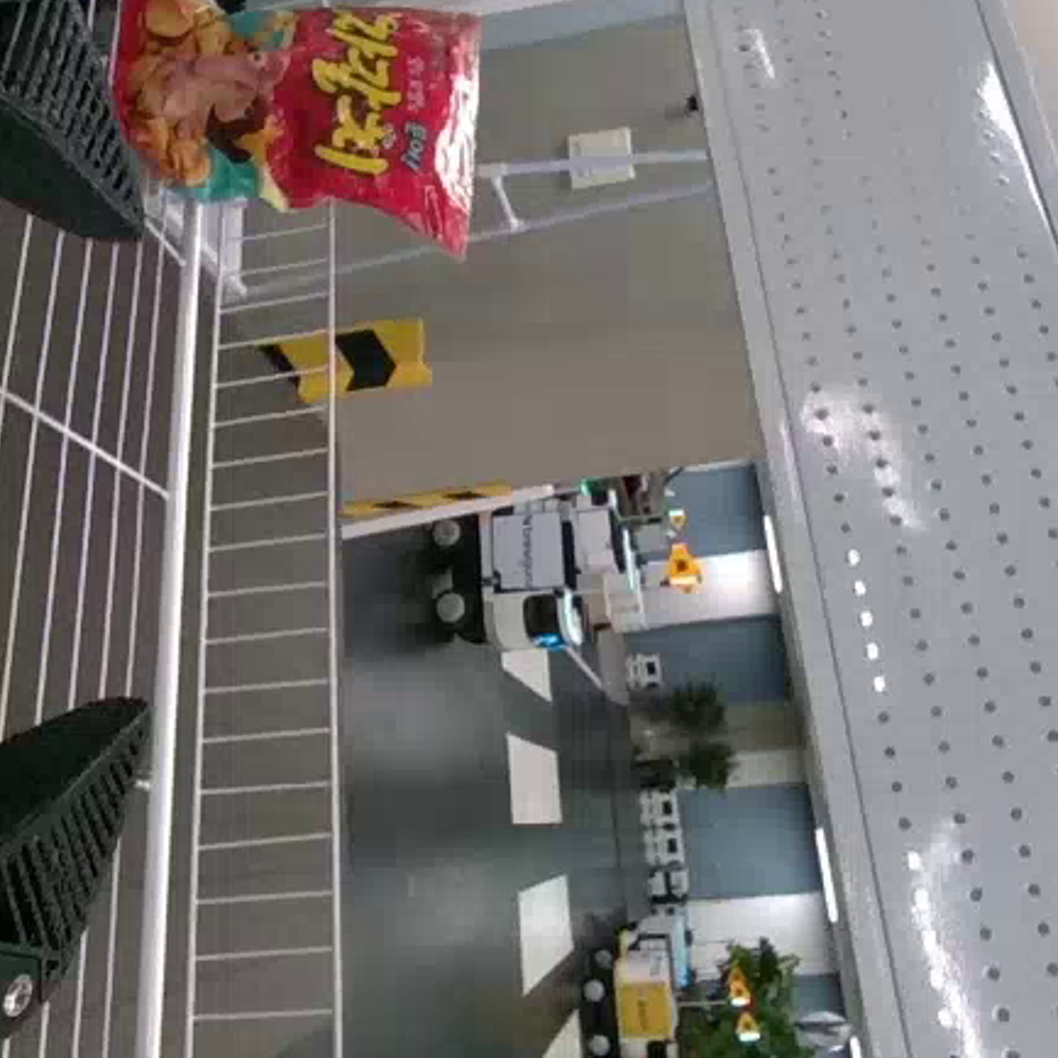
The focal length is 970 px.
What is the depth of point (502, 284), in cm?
178.3
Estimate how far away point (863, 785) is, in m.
0.454
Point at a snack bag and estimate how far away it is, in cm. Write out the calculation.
Location: (323, 103)
Endpoints: (277, 207), (316, 10)
Size in pixels = sqrt((316 - 277)**2 + (207 - 10)**2) = 201 px
Real size ~ 12.0 cm
Distance from the camera = focal length * real size / size in pixels = 970 * 12.0 / 201 = 57.9 cm
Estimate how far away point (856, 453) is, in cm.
51.0
